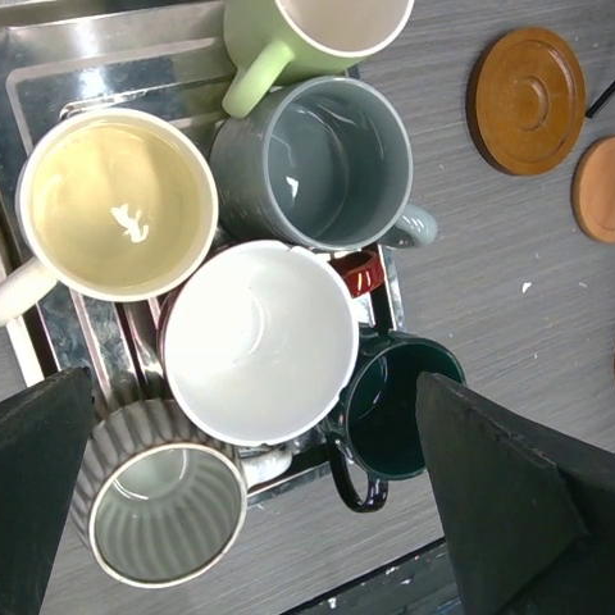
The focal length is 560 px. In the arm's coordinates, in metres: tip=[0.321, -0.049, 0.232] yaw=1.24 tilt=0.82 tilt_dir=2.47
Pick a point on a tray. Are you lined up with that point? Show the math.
Tray: at (22, 63)
Where the gripper would land if lowered vertically: (161, 317)
Offset right in the picture ≈ -0.064 m
Offset up in the picture ≈ 0.139 m
Picture right, in the arm's axes = (cos(yaw), sin(yaw)) = (cos(1.24), sin(1.24)) = (0.325, 0.946)
Picture up, in the arm's axes = (-sin(yaw), cos(yaw)) = (-0.946, 0.325)
Move = offset right × picture right + offset up × picture up = -0.064 × (0.325, 0.946) + 0.139 × (-0.946, 0.325) = (-0.152, -0.015) m
New position = tip + move = (0.321, -0.049) + (-0.152, -0.015) = (0.169, -0.064) m
Distance to move = √((-0.152)² + (-0.015)²) = 0.153 m
Lined up (within 0.02 m)? 0.153 ≥ 0.02, so no
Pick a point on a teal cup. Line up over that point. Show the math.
Teal cup: at (311, 159)
Where the gripper would land if lowered vertically: (161, 317)
Offset right in the picture ≈ 0.116 m
Offset up in the picture ≈ 0.095 m
Picture right, in the arm's axes = (cos(yaw), sin(yaw)) = (cos(1.24), sin(1.24)) = (0.325, 0.946)
Picture up, in the arm's axes = (-sin(yaw), cos(yaw)) = (-0.946, 0.325)
Move = offset right × picture right + offset up × picture up = 0.116 × (0.325, 0.946) + 0.095 × (-0.946, 0.325) = (-0.052, 0.141) m
New position = tip + move = (0.321, -0.049) + (-0.052, 0.141) = (0.269, 0.092) m
Distance to move = √((-0.052)² + 0.141²) = 0.150 m
Lined up to begin with (within 0.02 m)? 0.150 ≥ 0.02, so no
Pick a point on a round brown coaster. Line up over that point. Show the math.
Round brown coaster: at (527, 86)
Where the gripper would land if lowered vertically: (161, 317)
Offset right in the picture ≈ 0.296 m
Offset up in the picture ≈ 0.160 m
Picture right, in the arm's axes = (cos(yaw), sin(yaw)) = (cos(1.24), sin(1.24)) = (0.325, 0.946)
Picture up, in the arm's axes = (-sin(yaw), cos(yaw)) = (-0.946, 0.325)
Move = offset right × picture right + offset up × picture up = 0.296 × (0.325, 0.946) + 0.160 × (-0.946, 0.325) = (-0.055, 0.332) m
New position = tip + move = (0.321, -0.049) + (-0.055, 0.332) = (0.266, 0.283) m
Distance to move = √((-0.055)² + 0.332²) = 0.337 m
Lined up to begin with (within 0.02 m)? 0.337 ≥ 0.02, so no
